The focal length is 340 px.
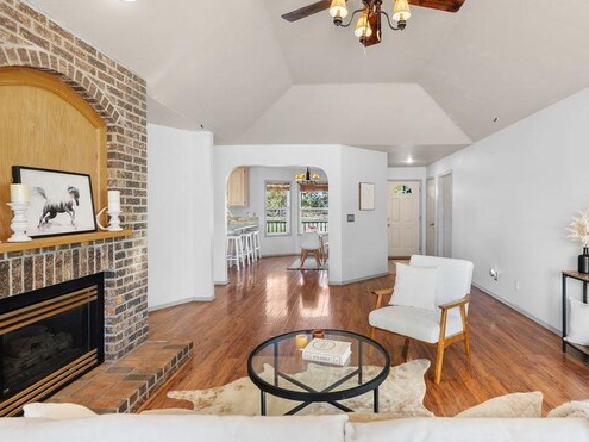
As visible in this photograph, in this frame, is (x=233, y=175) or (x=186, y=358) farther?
(x=233, y=175)

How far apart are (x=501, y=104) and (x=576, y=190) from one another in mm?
1299

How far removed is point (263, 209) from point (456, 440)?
7.91 m

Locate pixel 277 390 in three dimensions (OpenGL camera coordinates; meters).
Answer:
(-0.07, -0.83, -1.74)

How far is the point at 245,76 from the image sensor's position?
3.86 metres

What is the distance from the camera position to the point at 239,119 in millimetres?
4812

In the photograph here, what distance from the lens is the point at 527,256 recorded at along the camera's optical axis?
3684mm

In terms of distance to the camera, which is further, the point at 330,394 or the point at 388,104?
the point at 388,104

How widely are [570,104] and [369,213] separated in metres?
3.38

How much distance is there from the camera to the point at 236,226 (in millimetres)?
8093

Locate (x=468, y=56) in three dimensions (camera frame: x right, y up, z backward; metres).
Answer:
(1.74, 1.65, -3.18)

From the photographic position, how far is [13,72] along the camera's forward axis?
2.09 m

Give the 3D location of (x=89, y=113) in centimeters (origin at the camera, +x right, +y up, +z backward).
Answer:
(-150, 80, -265)

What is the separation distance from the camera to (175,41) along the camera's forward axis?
9.35 ft

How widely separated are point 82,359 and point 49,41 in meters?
2.11

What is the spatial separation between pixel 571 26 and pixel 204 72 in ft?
10.4

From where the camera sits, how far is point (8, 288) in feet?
6.56

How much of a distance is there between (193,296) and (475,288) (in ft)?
13.7

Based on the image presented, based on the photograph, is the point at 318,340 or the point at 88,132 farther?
the point at 88,132

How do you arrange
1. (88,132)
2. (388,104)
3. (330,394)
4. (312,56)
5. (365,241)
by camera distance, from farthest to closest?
(365,241), (388,104), (312,56), (88,132), (330,394)

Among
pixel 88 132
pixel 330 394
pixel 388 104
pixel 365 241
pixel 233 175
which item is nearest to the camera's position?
pixel 330 394

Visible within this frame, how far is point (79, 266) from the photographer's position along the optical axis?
98.3 inches

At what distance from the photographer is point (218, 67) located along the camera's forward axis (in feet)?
11.4
